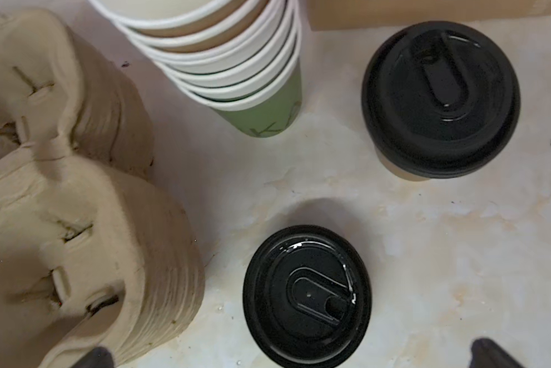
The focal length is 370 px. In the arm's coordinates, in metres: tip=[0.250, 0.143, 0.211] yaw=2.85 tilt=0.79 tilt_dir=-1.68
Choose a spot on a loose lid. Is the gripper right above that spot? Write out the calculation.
Loose lid: pixel (306, 296)
Where the gripper would land: (342, 313)
Error right in the picture ≈ -0.026 m
Error up in the picture ≈ 0.010 m
Picture right, in the arm's axes = (cos(yaw), sin(yaw)) = (cos(2.85), sin(2.85)) = (-0.958, 0.287)
Picture up, in the arm's axes = (-sin(yaw), cos(yaw)) = (-0.287, -0.958)
Move = error right × picture right + error up × picture up = -0.026 × (-0.958, 0.287) + 0.010 × (-0.287, -0.958) = (0.022, -0.017) m
New position = tip + move = (0.250, 0.143) + (0.022, -0.017) = (0.272, 0.126) m
Distance to move = √(0.022² + (-0.017)²) = 0.028 m
Lined up (within 0.02 m)? 0.028 ≥ 0.02, so no
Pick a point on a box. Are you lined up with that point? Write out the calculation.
Box: pixel (437, 6)
Where the gripper would land: (342, 313)
Error right in the picture ≈ 0.087 m
Error up in the picture ≈ 0.219 m
Picture right, in the arm's axes = (cos(yaw), sin(yaw)) = (cos(2.85), sin(2.85)) = (-0.958, 0.287)
Picture up, in the arm's axes = (-sin(yaw), cos(yaw)) = (-0.287, -0.958)
Move = error right × picture right + error up × picture up = 0.087 × (-0.958, 0.287) + 0.219 × (-0.287, -0.958) = (-0.146, -0.185) m
New position = tip + move = (0.250, 0.143) + (-0.146, -0.185) = (0.104, -0.042) m
Distance to move = √((-0.146)² + (-0.185)²) = 0.236 m
Lined up (within 0.02 m)? 0.236 ≥ 0.02, so no
